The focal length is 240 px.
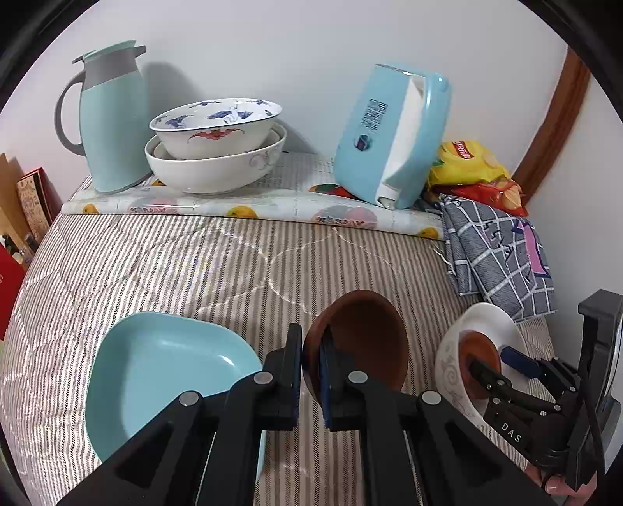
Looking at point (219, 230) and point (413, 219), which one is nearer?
point (219, 230)

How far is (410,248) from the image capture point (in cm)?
29.8

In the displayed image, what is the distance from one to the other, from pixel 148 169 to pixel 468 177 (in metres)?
0.53

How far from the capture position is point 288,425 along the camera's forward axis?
2.53 inches

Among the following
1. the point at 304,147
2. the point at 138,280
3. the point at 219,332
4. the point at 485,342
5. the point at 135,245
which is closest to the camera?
the point at 219,332

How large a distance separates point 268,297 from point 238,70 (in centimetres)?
35.5

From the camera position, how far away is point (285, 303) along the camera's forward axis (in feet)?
0.74

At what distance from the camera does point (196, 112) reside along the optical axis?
287 millimetres

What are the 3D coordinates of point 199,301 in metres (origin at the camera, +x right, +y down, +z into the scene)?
(-0.103, 0.030, 0.211)

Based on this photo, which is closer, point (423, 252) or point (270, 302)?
point (270, 302)

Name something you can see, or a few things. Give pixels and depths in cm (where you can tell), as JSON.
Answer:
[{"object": "light blue square plate", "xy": [156, 374], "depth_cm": 15.5}, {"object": "blue kettle", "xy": [393, 136], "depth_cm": 24.0}, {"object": "fruit-print shelf", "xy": [241, 202], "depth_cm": 26.4}, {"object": "brown bowl", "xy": [366, 339], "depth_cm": 13.2}, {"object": "pale blue jug", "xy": [109, 121]}]

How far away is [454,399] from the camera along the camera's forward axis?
146 millimetres

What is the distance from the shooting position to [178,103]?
295 millimetres

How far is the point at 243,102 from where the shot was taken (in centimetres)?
30.4

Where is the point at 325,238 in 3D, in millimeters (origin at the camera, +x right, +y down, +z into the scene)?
(21, -38, 282)

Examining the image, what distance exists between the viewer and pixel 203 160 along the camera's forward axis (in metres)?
0.21

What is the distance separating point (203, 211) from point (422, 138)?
25.5 cm

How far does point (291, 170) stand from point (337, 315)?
298 millimetres
